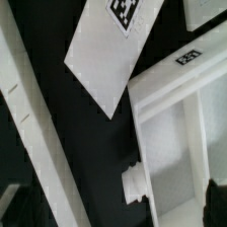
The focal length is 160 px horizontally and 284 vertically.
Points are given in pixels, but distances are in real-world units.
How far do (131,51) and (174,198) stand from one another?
0.137 meters

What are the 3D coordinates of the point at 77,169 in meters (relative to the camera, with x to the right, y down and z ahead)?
(-0.049, 0.043, 0.211)

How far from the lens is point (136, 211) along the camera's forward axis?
22.6 centimetres

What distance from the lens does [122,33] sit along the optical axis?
0.157 m

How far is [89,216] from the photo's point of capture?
0.224 meters

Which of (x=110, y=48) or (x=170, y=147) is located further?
(x=170, y=147)

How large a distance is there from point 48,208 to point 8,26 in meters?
0.134

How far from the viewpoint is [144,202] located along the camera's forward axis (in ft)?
0.735

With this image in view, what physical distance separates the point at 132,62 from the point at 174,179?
11.7 centimetres

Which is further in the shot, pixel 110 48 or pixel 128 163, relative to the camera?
pixel 128 163

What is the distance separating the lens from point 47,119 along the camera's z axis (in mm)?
188

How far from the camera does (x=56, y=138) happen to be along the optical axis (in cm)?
19.7

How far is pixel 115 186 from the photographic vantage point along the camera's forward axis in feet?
0.714

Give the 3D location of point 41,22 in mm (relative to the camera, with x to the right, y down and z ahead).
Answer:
(-81, -56, 179)

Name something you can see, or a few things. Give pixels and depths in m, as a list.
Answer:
- little round stub (135, 186): 0.178 m

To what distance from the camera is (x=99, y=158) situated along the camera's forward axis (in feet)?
0.688

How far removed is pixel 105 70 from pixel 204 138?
0.360ft
